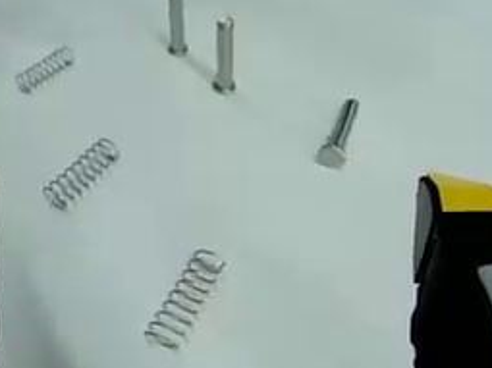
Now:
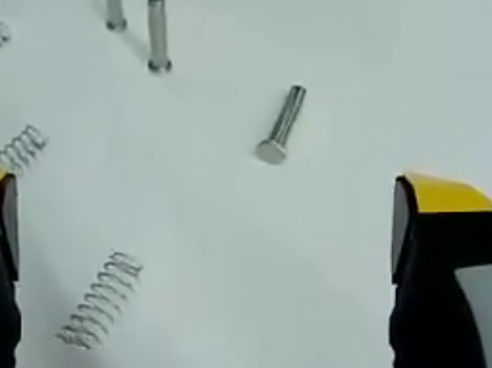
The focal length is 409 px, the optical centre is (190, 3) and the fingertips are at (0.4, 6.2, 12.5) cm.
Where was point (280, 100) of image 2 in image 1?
[335, 112]
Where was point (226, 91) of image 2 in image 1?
[286, 107]
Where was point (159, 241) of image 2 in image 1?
[239, 241]
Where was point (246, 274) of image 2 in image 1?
[319, 266]
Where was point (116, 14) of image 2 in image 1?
[178, 40]
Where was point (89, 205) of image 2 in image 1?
[167, 210]
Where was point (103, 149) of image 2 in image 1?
[175, 160]
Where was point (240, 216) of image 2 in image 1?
[309, 215]
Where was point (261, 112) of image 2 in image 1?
[319, 123]
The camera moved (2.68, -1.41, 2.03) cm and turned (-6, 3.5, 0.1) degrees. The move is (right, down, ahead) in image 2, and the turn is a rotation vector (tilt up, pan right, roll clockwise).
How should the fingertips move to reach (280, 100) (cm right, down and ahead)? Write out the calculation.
Match in image 1: (335, 112)
Lens distortion: too large to triangulate
Estimated depth ≈ 25.2 cm
Right of the camera ≈ 5.7 cm
Down from the camera ≈ 6.2 cm
From the fingertips = (right, down, depth) - fingertips = (5.7, 6.2, 25.2) - (0.4, 6.2, 12.5) = (5.3, 0.0, 12.7) cm
Between the fingers? no
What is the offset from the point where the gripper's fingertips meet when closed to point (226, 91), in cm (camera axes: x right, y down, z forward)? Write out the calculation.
Match in image 1: (286, 107)
Lens distortion: too large to triangulate
Estimated depth ≈ 25.9 cm
Right of the camera = (x - centre x) × depth / focal length = (226 - 190) × 25.9 / 409 = 2.3 cm
Down from the camera = (y - centre y) × depth / focal length = (91 - 3) × 25.9 / 409 = 5.6 cm
From the fingertips = (right, down, depth) - fingertips = (2.3, 5.6, 25.9) - (0.4, 6.2, 12.5) = (1.9, -0.6, 13.4) cm
Between the fingers? no
